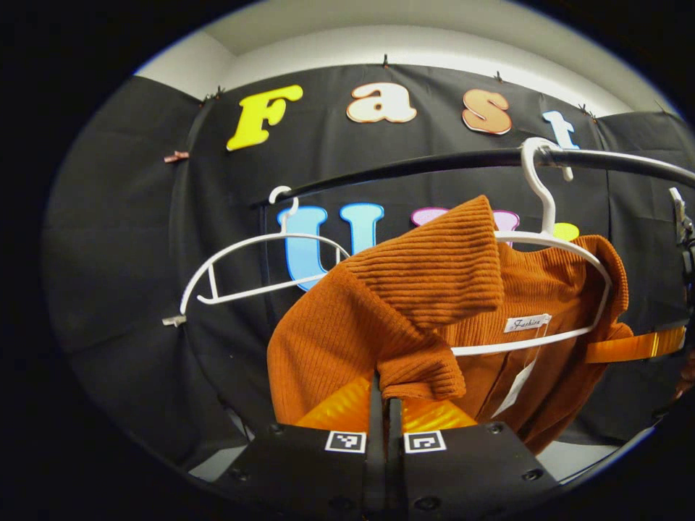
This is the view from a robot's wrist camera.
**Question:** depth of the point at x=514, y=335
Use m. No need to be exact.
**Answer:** 0.16 metres.

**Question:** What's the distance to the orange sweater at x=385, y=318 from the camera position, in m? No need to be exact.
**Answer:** 0.11 metres.

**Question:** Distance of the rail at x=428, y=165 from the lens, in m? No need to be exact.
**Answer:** 0.19 metres.

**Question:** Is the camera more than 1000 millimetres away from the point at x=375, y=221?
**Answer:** Nope.

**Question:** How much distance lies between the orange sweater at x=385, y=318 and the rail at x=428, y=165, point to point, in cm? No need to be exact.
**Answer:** 17 centimetres.

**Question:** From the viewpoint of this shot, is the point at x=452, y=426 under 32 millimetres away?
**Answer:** Nope.

